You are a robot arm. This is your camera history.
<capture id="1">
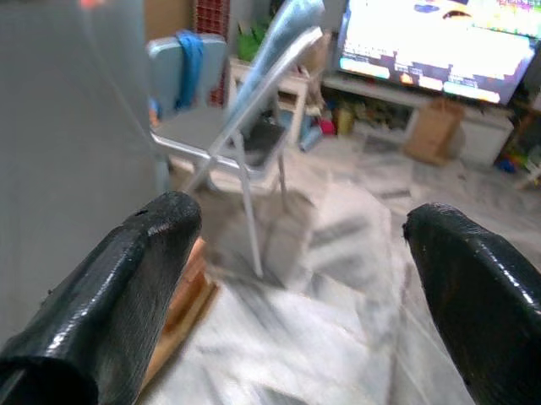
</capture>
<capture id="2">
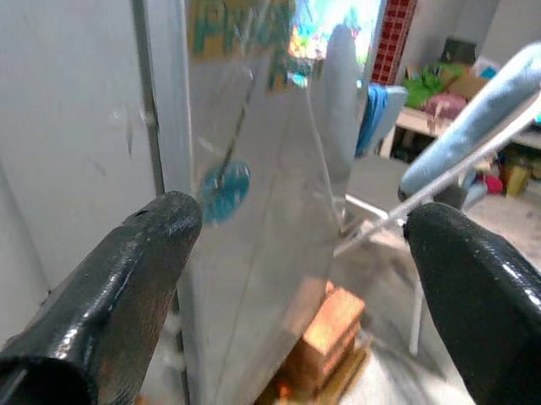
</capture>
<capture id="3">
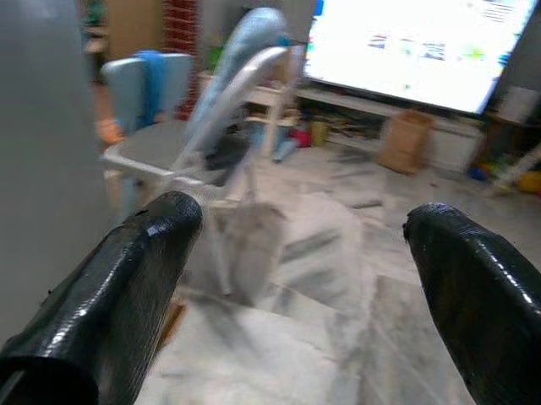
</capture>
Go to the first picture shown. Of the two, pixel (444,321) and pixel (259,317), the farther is pixel (259,317).
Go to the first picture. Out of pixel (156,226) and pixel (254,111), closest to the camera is pixel (156,226).
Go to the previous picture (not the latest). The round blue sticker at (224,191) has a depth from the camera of 35 centimetres.
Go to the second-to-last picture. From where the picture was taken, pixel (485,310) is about 7 centimetres away.
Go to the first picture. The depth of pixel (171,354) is 91 centimetres.
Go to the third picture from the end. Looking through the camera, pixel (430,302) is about 9 centimetres away.
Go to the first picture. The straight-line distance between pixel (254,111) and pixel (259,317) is 61 centimetres.
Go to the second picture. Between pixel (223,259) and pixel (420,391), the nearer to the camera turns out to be pixel (223,259).
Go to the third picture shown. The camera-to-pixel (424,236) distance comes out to 9 centimetres.
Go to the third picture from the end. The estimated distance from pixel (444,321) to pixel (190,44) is 122 centimetres.
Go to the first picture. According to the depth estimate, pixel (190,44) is 114 centimetres from the camera.
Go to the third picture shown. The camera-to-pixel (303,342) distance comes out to 104 centimetres.
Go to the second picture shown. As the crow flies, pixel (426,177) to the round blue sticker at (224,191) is 74 centimetres.
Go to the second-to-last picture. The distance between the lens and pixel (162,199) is 9 centimetres.
